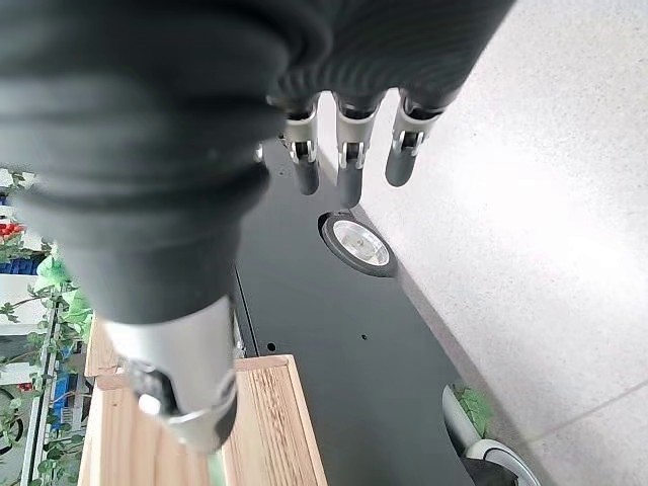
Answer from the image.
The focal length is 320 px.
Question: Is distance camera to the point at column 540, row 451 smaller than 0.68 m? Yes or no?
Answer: yes

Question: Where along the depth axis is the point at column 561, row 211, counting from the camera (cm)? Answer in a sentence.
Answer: The depth of the point at column 561, row 211 is 48.1 cm.

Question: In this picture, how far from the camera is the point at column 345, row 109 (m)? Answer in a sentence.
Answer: In camera coordinates, the point at column 345, row 109 has a depth of 0.138 m.

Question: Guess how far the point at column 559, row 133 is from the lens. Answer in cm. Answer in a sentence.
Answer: The point at column 559, row 133 is at a depth of 49.0 cm.

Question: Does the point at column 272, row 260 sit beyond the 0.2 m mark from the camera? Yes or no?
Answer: yes

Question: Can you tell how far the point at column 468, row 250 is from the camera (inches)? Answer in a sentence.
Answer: The camera is separated from the point at column 468, row 250 by 23.8 in.

